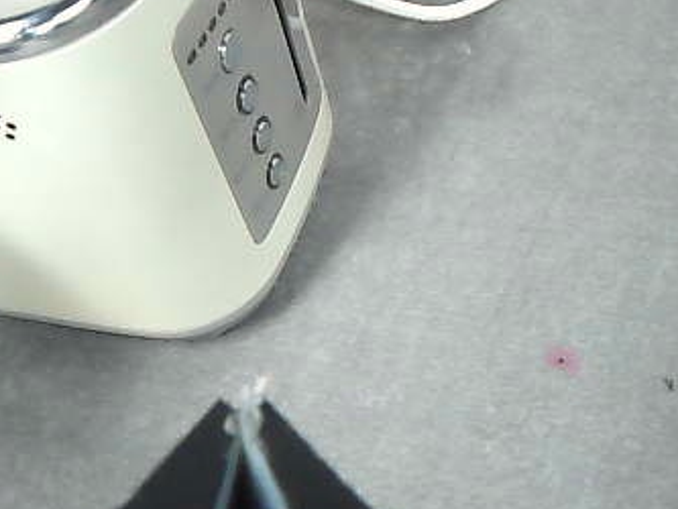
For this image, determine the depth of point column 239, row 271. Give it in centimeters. Depth: 35.2 cm.
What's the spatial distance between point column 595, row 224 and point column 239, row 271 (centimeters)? About 14.9 cm apart.
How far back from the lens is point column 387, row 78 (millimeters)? Estimated at 461 mm.
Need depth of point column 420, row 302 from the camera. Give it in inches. 15.1 in from the camera.
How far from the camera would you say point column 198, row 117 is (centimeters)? It's about 29.4 cm away.
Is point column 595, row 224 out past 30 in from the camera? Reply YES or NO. NO
